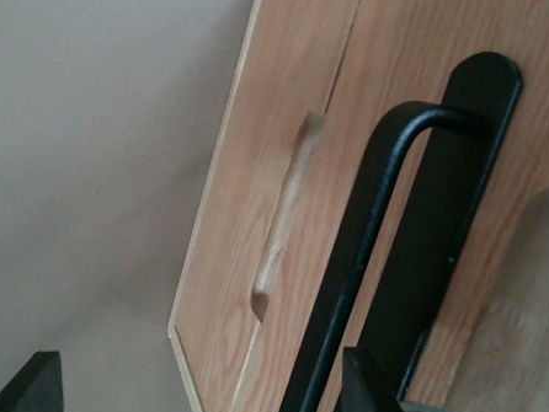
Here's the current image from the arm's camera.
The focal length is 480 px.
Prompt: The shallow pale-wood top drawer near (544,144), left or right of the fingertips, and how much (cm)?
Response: 10.5 centimetres to the right

